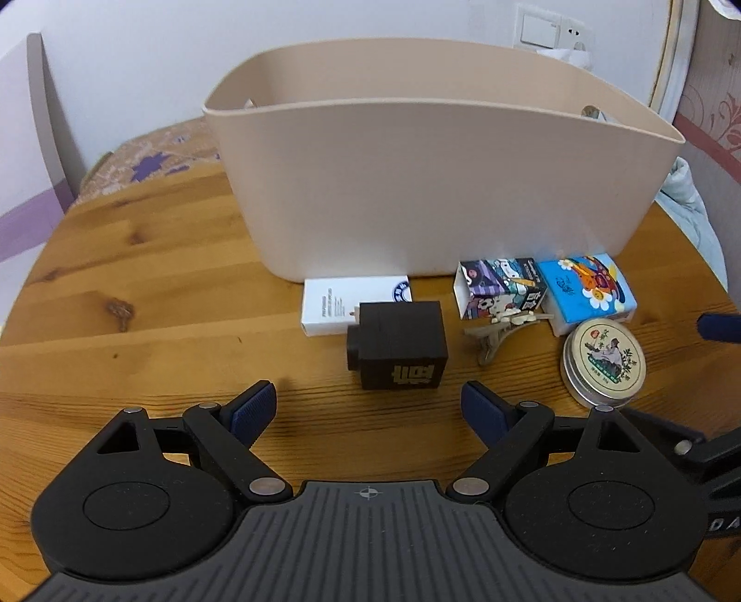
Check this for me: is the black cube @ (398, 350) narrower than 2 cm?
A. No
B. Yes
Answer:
A
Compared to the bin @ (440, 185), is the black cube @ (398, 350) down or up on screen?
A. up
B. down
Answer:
B
